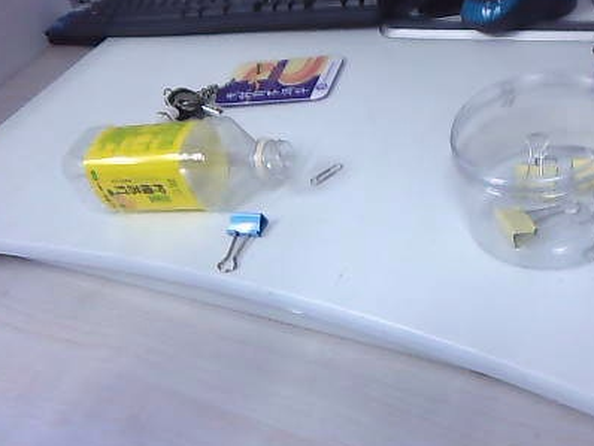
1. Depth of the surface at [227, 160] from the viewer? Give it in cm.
48.3 cm
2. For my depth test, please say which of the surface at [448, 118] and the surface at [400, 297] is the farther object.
The surface at [448, 118]
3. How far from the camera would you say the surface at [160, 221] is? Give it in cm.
52.3 cm
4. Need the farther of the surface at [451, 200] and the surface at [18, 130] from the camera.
The surface at [18, 130]
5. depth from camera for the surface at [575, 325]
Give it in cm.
33.8 cm
